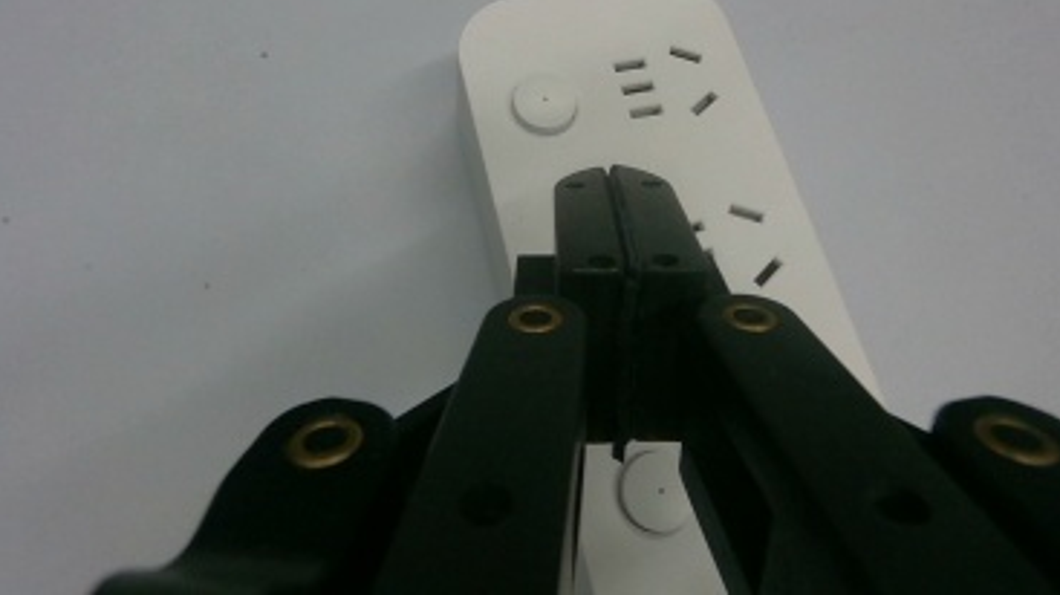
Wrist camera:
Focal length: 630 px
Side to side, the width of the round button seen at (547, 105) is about 1.4 cm.
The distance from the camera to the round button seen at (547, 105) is 14.1 cm.
